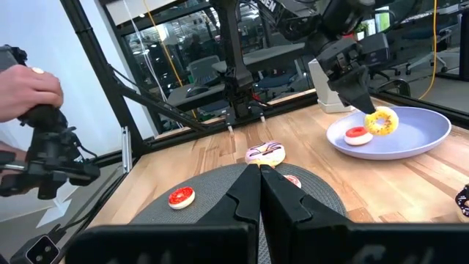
Lateral offset, tool tip to the donut at [382, 121]? Roughly is fine. Answer: 22 cm to the right.
What's the remaining forward stroke to the donut at [382, 121]? Roughly is fine. Answer: 27 cm.
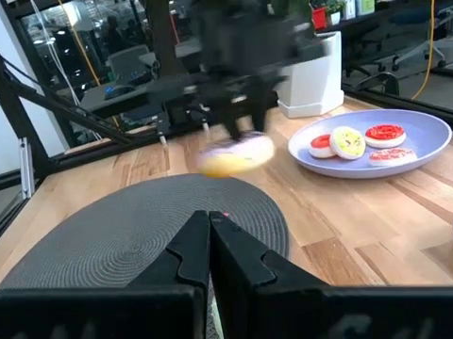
Lateral offset, tool tip to the lavender plate at [432, 141]? Roughly is fine. Answer: 31 cm to the right.
What's the remaining forward stroke to the lavender plate at [432, 141]? Roughly is fine. Answer: 28 cm.
